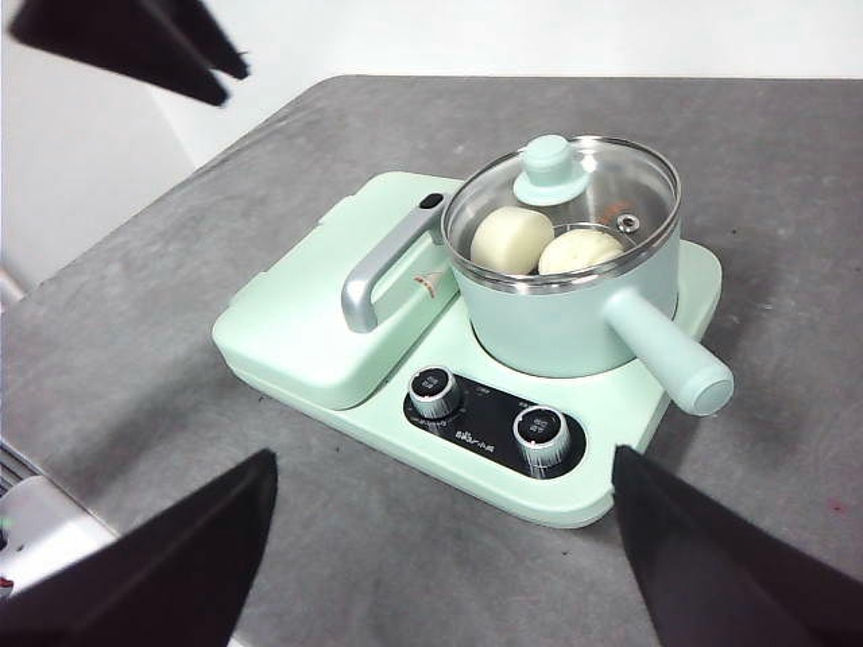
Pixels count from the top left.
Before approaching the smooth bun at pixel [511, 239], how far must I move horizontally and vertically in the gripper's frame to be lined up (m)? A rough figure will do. 0.05m to the right; 0.03m down
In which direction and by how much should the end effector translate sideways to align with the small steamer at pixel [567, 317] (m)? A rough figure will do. 0.08m to the right
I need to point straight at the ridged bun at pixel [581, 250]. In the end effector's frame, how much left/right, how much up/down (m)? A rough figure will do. 0.09m to the right; 0.03m down
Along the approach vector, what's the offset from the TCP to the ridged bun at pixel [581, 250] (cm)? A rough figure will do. 29cm
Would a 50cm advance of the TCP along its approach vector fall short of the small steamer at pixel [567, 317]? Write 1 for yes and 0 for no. 0
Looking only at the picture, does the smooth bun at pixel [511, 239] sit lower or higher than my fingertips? higher
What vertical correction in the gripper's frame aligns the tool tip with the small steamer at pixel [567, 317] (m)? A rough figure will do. 0.06m down
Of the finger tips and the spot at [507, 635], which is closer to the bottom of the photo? the spot at [507, 635]
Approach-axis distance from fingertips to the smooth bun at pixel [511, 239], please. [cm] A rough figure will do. 32cm
